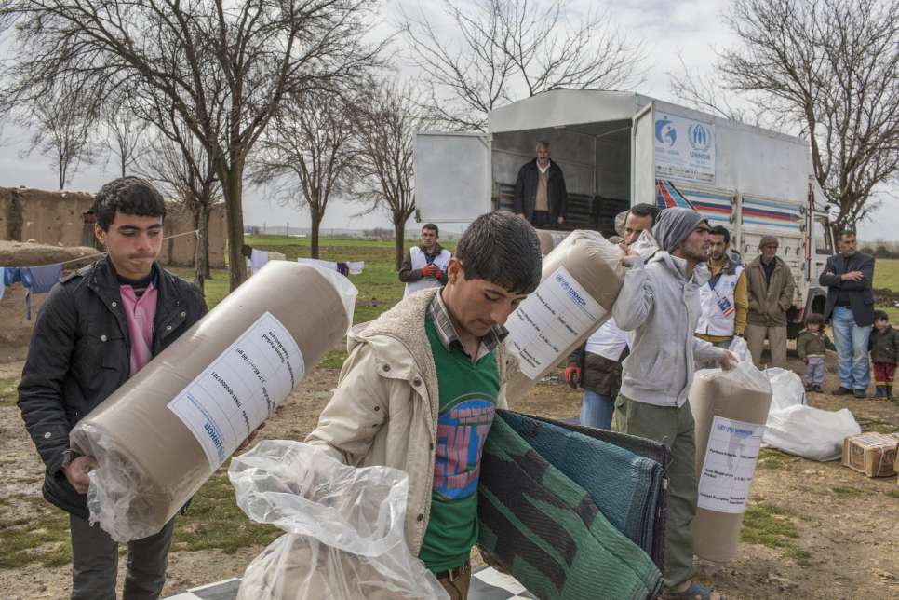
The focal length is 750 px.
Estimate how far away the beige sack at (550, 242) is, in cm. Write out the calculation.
Opposite edges: (536, 233), (569, 233)
Real span ≈ 23.7 cm
Span in the image = 569 − 536 = 33 px
Depth = focal length × real span / span in the image = 750 × 23.7 / 33 = 538.6 cm
